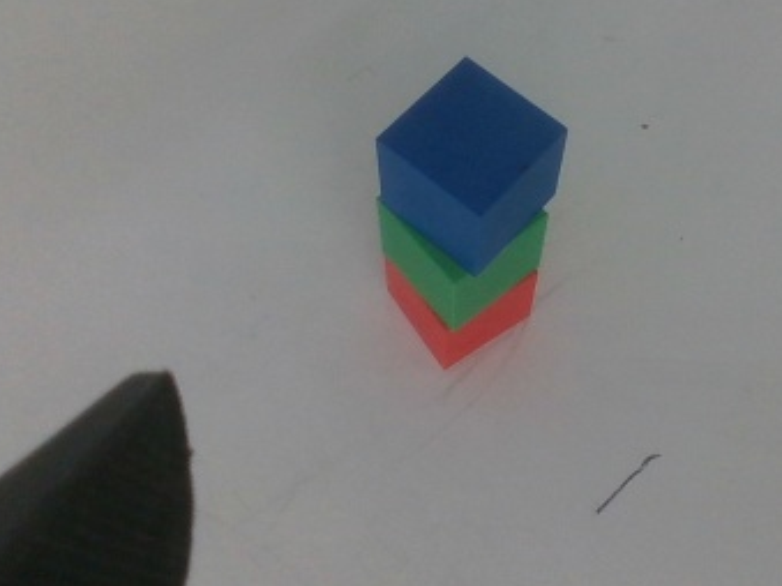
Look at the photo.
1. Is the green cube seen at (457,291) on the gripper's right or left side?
left
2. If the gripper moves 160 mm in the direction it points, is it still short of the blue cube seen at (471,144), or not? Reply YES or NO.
YES
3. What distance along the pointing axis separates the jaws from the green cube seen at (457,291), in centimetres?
26.7
